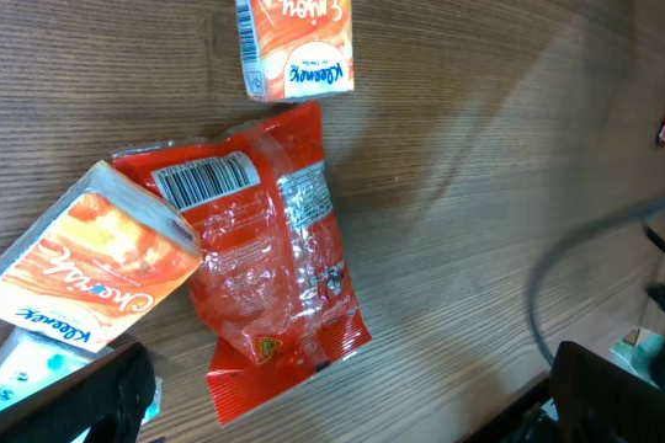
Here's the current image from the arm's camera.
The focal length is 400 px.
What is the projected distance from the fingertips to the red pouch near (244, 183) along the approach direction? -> 0.108 m
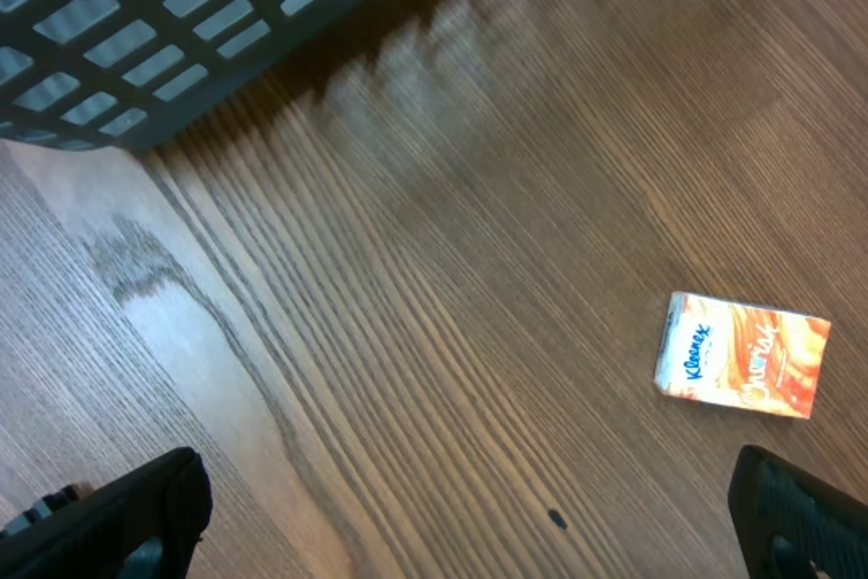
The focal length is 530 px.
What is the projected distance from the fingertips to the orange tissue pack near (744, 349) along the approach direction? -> 0.147 m
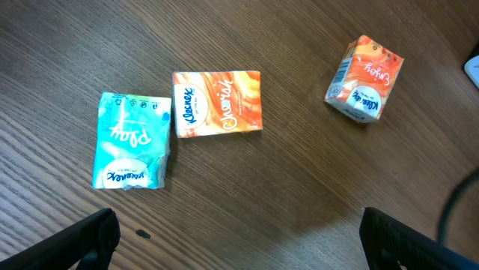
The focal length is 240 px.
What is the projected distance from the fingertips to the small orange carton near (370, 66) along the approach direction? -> 0.172 m
